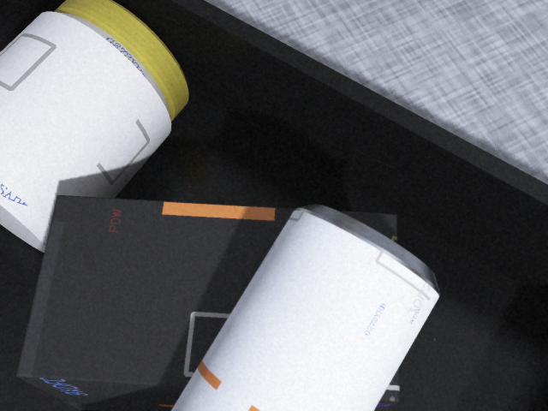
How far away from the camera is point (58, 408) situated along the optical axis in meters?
0.293

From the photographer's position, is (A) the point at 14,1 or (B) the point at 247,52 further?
(A) the point at 14,1

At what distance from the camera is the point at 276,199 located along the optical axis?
0.336 m

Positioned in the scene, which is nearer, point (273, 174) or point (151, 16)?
point (151, 16)

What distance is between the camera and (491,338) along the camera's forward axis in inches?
12.02

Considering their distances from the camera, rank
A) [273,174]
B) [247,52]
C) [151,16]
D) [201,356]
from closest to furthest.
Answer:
1. [201,356]
2. [247,52]
3. [151,16]
4. [273,174]

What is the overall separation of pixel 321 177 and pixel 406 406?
0.391 ft

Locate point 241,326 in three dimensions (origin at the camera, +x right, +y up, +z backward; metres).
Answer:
(-0.010, -0.035, -0.194)

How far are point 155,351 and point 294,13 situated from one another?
239 millimetres

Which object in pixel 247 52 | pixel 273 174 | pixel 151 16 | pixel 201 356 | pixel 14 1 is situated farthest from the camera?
pixel 14 1

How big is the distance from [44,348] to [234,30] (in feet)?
0.507

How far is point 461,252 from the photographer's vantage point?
0.323 m

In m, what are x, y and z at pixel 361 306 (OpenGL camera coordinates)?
(0.024, -0.028, -0.184)

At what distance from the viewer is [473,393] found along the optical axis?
0.295m

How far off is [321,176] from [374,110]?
0.074m

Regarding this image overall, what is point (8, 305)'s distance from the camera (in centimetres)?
31.4

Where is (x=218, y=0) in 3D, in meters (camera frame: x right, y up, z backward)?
(-0.033, 0.123, -0.396)

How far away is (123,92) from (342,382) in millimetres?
162

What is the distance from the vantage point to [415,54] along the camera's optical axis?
378 mm

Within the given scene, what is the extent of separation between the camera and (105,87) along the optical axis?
279 millimetres

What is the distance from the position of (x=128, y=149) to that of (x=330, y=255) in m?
0.137

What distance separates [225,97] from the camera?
344mm
